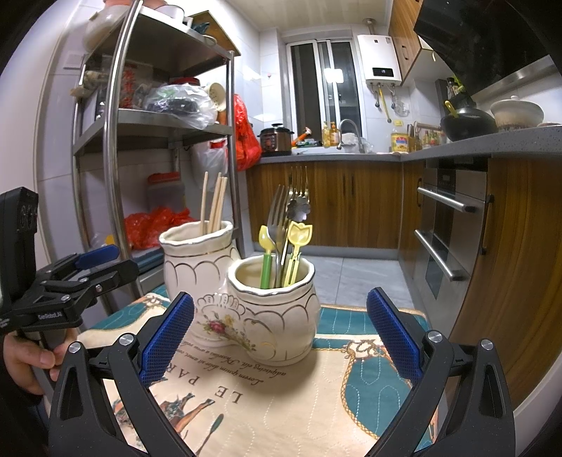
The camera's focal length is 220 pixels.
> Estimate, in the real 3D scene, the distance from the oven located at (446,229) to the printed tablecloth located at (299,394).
76.7cm
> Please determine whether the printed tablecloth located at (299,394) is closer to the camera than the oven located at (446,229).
yes
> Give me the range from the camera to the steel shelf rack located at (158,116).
45.2cm
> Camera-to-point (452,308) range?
50.6cm
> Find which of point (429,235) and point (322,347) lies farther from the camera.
point (429,235)
